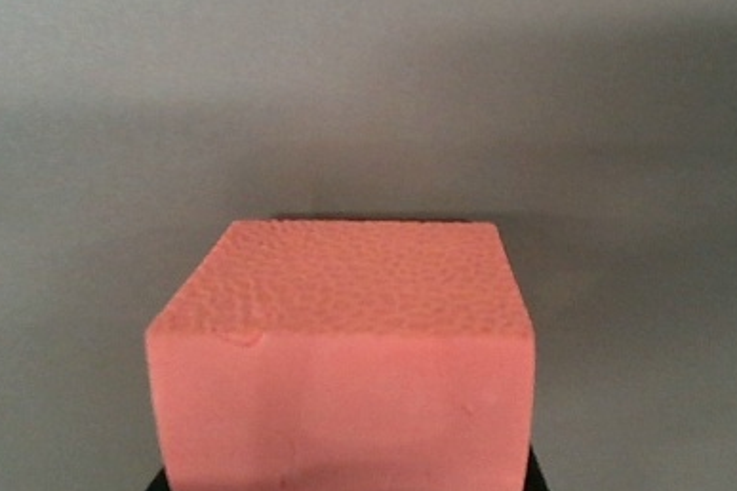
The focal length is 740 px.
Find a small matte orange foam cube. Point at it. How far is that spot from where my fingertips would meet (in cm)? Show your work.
Where the fingertips would meet: pixel (359, 481), depth ≈ 16.4 cm
Small matte orange foam cube: pixel (343, 366), depth ≈ 10.9 cm
Ahead = object depth - fingertip depth = 10.9 - 16.4 = -5.5 cm
Right of the fingertips ≈ 0.1 cm
Down from the fingertips ≈ -3.8 cm
Total distance = sqrt(ahead^2 + right^2 + down^2) = sqrt((-5.5)^2 + 0.1^2 + (-3.8)^2) = 6.7 cm
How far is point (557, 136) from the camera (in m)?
0.166
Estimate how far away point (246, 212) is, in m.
0.168
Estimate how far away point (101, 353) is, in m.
0.180
